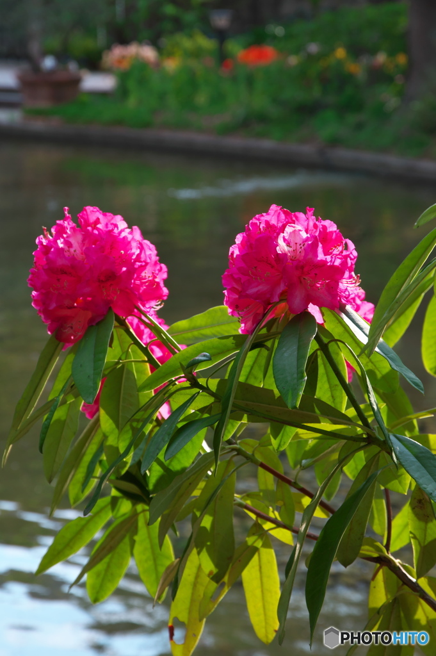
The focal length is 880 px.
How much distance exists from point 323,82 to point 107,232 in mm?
14196

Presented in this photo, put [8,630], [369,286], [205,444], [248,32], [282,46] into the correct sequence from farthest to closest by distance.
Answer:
1. [248,32]
2. [282,46]
3. [369,286]
4. [8,630]
5. [205,444]

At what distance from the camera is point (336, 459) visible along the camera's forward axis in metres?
1.55

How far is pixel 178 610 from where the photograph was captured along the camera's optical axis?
1503 millimetres

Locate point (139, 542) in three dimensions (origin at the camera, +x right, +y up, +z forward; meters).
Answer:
(-0.14, -0.39, 1.61)

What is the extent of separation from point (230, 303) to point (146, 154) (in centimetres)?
1334

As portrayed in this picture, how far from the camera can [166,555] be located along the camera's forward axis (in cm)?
160

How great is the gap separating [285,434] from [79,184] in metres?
10.2

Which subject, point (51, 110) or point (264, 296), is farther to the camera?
point (51, 110)

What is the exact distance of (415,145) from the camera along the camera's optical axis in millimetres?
11789

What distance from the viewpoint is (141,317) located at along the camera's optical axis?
1.47 metres

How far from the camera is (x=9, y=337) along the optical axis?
5.40m

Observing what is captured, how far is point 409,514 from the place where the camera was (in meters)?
1.34

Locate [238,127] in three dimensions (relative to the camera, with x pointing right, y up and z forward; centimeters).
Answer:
(34, 332, 1463)

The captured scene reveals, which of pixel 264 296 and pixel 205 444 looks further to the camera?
pixel 205 444

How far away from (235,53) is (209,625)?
49.4 feet

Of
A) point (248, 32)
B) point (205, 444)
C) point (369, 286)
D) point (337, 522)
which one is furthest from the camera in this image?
point (248, 32)

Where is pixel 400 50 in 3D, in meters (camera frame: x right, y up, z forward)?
(3.00, 4.55, 14.50)

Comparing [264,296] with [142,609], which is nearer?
[264,296]

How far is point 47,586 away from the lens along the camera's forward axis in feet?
9.00

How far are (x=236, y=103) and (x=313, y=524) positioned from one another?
13.3 metres

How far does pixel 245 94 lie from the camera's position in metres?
15.3

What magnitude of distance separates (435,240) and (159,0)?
2231cm
